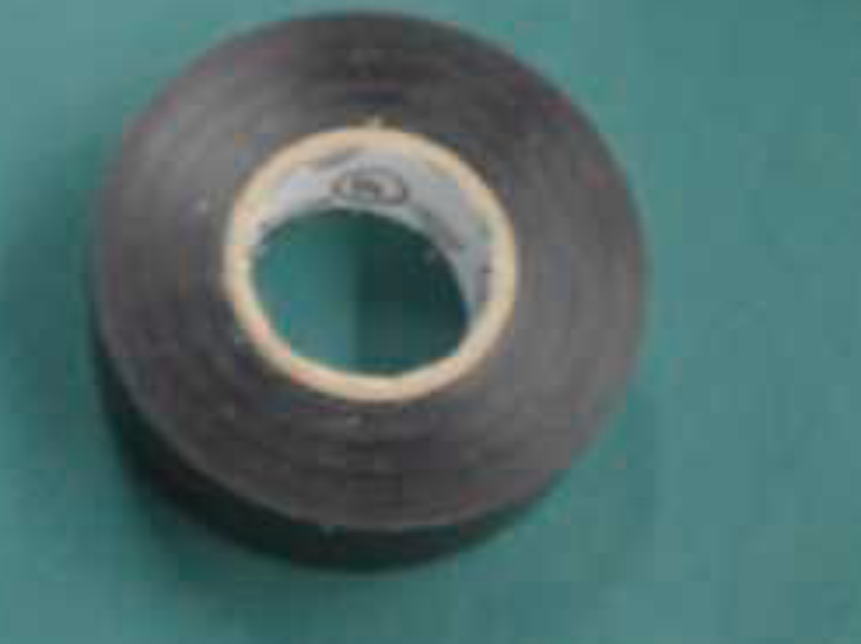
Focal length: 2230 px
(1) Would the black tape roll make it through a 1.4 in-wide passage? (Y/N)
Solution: N
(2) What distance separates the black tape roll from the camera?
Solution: Looks like 11.1 in.
